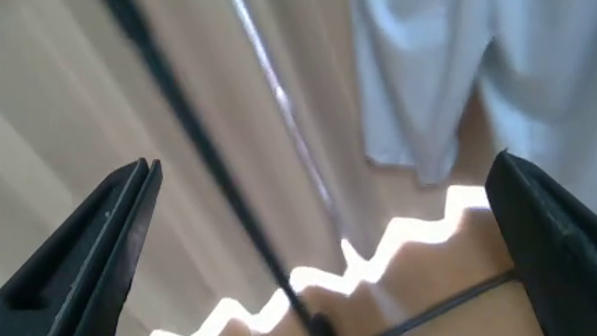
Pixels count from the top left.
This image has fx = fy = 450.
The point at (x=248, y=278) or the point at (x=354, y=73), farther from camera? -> point at (x=248, y=278)
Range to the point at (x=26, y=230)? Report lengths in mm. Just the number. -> 669
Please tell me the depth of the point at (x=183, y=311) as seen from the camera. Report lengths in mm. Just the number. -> 881
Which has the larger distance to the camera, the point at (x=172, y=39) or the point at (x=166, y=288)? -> point at (x=166, y=288)
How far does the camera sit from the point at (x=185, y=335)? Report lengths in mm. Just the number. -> 927
